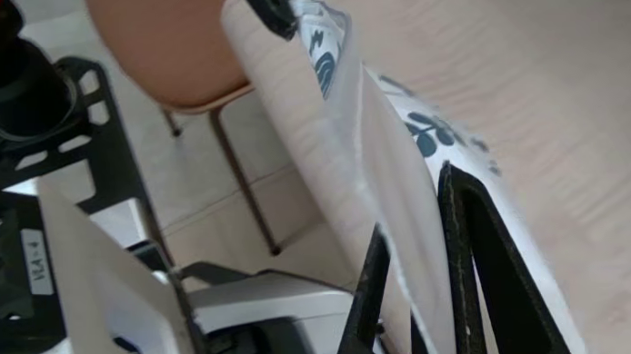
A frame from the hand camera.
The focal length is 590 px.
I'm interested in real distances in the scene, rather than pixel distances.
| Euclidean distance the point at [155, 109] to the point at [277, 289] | 76.5 cm |
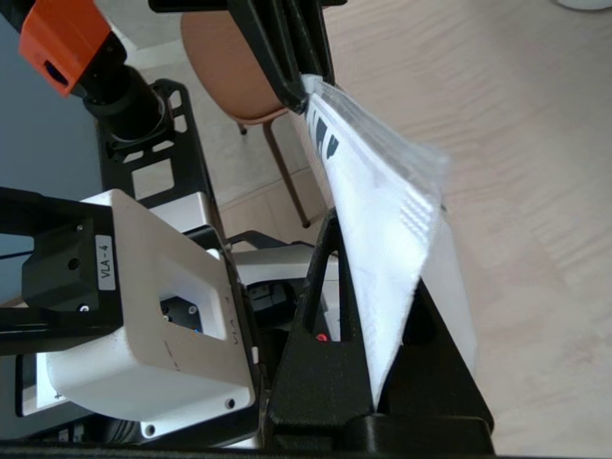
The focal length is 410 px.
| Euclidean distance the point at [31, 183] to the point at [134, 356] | 94.2 cm |
